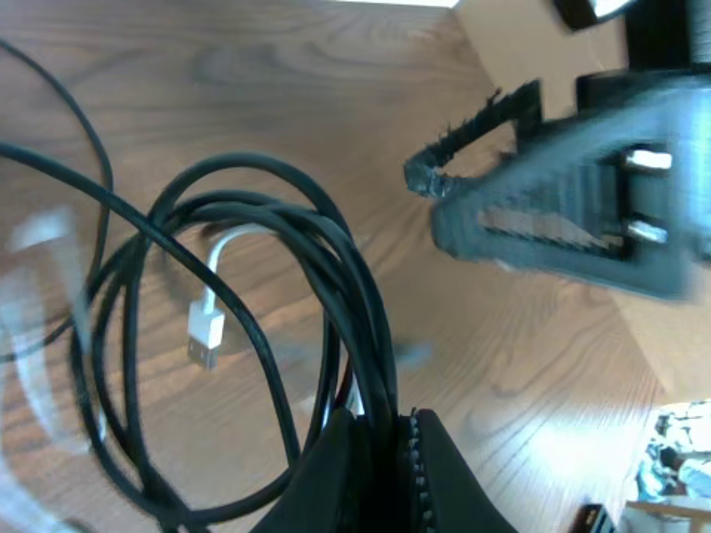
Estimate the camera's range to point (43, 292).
33.8 centimeters.
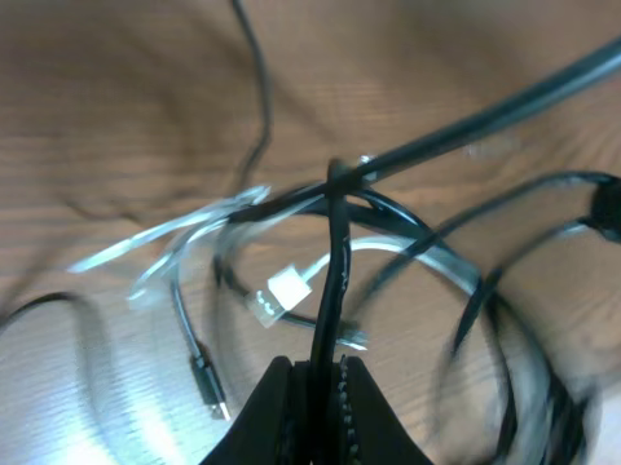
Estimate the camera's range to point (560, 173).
45.8 centimeters.
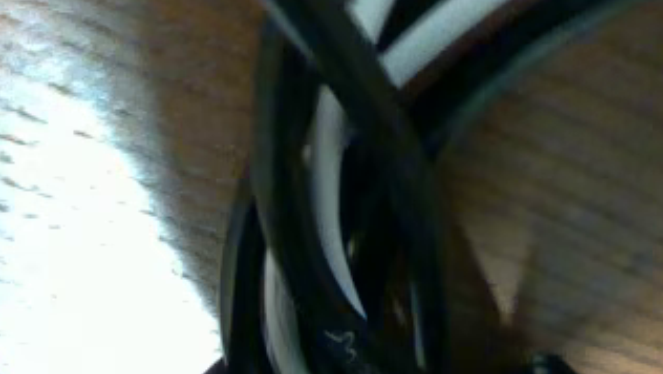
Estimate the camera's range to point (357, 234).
7.9 centimeters.
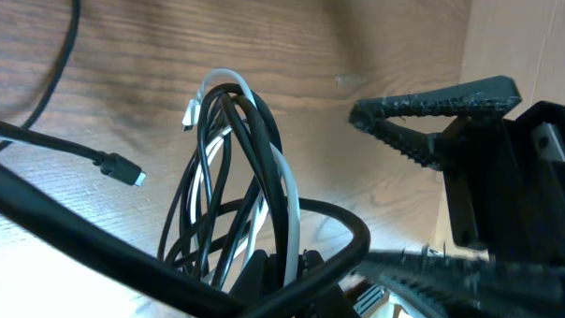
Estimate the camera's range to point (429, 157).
18.2 centimeters.
